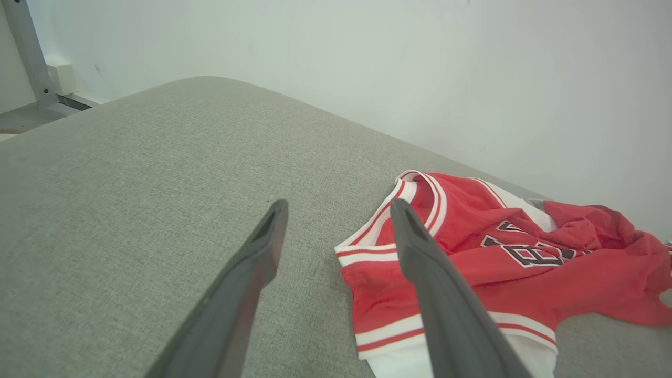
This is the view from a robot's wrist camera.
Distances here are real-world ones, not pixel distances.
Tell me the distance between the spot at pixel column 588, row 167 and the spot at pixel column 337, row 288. The spot at pixel column 588, row 167 and the spot at pixel column 337, row 288 are 72.3 cm apart.
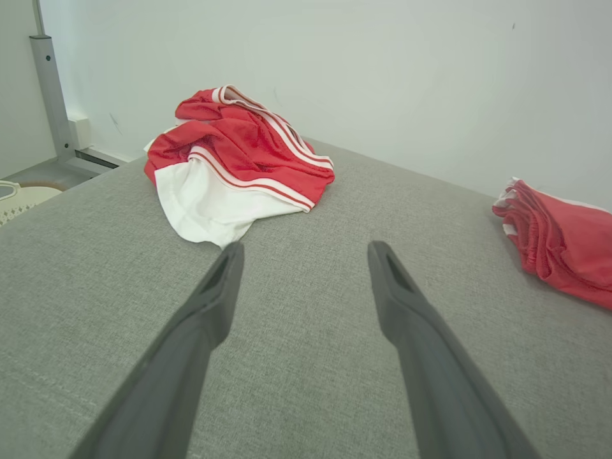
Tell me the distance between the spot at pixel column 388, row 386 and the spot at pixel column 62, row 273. The spot at pixel column 388, row 386 and the spot at pixel column 62, row 273 are 25.6 cm apart.
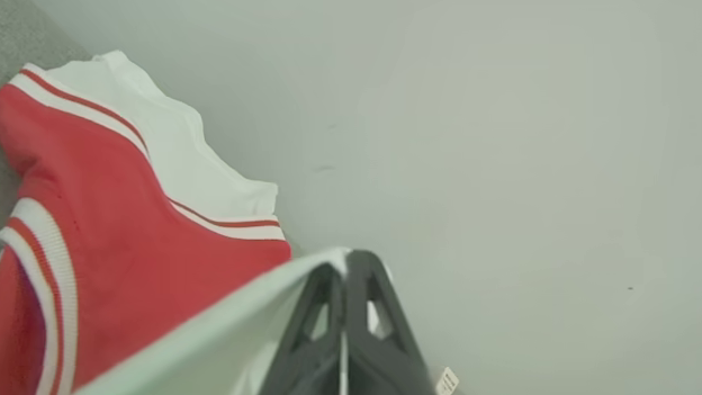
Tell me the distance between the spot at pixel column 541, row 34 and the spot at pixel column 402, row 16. The spot at pixel column 541, row 34 and the spot at pixel column 402, row 16 are 12.2 cm apart.
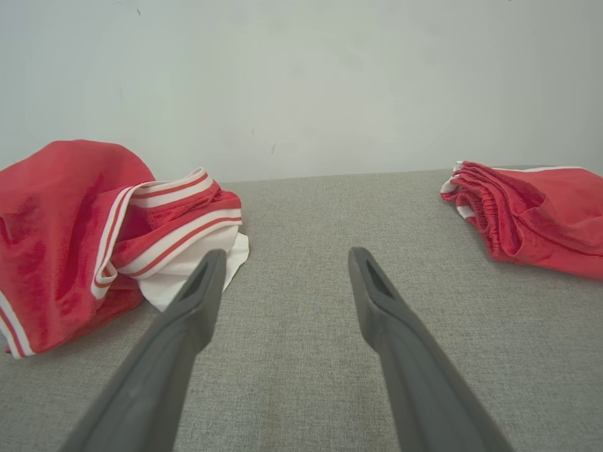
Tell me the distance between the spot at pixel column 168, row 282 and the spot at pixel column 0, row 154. The spot at pixel column 168, row 282 and the spot at pixel column 0, row 154 are 74.4 cm apart.
